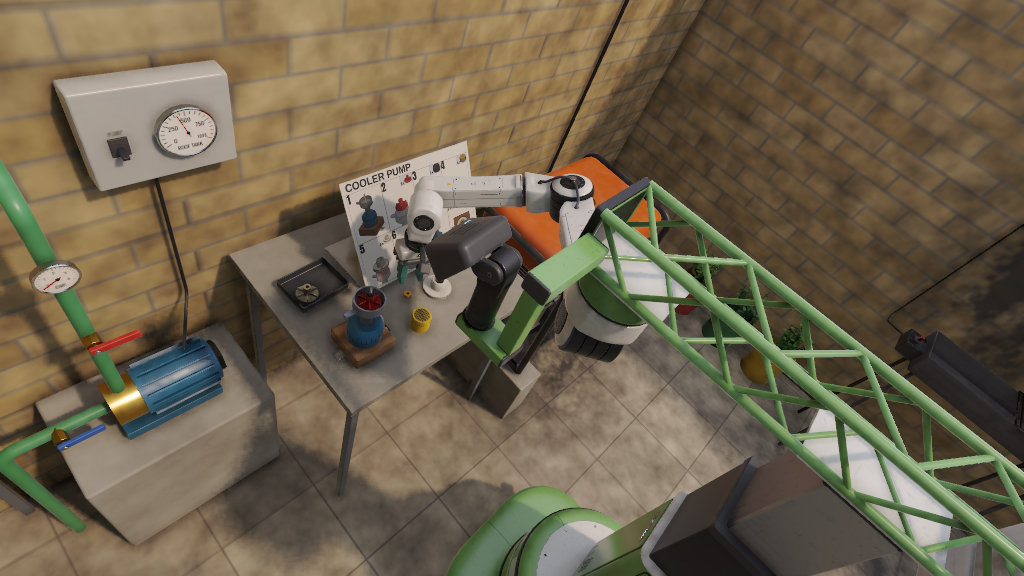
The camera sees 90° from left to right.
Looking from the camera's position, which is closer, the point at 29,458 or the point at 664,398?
the point at 29,458

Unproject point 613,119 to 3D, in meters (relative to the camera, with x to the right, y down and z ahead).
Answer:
(0.494, -0.820, 2.486)

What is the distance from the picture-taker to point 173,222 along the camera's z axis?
1152 millimetres

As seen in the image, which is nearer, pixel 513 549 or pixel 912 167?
pixel 513 549

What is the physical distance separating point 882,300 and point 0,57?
2.865m

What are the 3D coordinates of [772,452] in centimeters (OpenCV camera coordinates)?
(121.9, 77.0, 239.1)

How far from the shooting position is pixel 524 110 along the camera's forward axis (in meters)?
1.858

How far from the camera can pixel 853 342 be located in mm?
674

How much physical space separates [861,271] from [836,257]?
11.5 centimetres

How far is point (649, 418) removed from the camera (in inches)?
90.46

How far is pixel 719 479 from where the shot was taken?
94.9 cm

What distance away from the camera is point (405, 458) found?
1.858m

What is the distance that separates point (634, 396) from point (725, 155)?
4.079 feet

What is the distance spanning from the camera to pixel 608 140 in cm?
263.4

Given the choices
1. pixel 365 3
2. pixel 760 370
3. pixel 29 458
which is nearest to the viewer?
pixel 365 3

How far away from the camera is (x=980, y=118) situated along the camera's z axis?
181.7 centimetres

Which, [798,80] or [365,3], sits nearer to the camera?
[365,3]

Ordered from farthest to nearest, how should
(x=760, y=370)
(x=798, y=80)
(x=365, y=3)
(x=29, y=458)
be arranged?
1. (x=760, y=370)
2. (x=798, y=80)
3. (x=29, y=458)
4. (x=365, y=3)

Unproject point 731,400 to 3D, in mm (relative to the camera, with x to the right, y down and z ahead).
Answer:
(1080, 554, 2515)

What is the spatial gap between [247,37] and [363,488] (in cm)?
140.0

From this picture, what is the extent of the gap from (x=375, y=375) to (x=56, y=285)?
0.606m

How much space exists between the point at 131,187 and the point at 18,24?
1.130ft

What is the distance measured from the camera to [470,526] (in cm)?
178.1
